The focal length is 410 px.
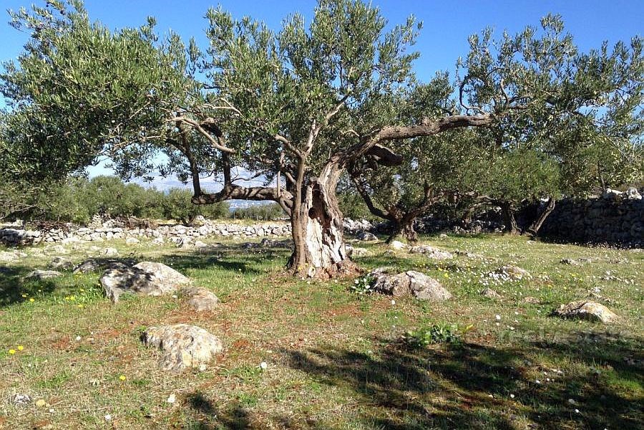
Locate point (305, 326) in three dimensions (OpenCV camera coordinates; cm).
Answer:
(-37, 254, 938)

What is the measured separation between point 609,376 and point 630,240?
29321 mm

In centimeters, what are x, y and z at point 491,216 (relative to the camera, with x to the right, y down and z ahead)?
(1736, 11, 4203)

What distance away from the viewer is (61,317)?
33.1 feet

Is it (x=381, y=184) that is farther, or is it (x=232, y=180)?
(x=381, y=184)

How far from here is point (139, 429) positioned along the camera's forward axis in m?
5.38

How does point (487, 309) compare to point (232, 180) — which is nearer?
point (487, 309)

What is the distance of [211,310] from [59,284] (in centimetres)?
630

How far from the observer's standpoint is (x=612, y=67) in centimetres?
1264

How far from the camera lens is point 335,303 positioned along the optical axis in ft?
36.6

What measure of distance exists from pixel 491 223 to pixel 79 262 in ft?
116

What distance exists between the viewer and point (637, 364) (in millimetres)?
7070

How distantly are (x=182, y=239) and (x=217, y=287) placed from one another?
19.4 m

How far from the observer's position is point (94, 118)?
32.1 feet

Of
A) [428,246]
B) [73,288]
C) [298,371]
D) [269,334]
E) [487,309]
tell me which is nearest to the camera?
[298,371]

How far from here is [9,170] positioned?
33.4ft

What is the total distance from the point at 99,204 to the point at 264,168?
1342 inches

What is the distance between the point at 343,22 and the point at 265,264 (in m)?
9.67

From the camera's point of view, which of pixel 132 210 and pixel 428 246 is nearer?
pixel 428 246

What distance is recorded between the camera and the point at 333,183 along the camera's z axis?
48.4ft

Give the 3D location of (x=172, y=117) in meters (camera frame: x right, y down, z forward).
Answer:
(-4.07, -2.65, 11.18)

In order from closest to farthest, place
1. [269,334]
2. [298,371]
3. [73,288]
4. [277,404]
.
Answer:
[277,404] < [298,371] < [269,334] < [73,288]

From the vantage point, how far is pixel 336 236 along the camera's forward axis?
14.7m
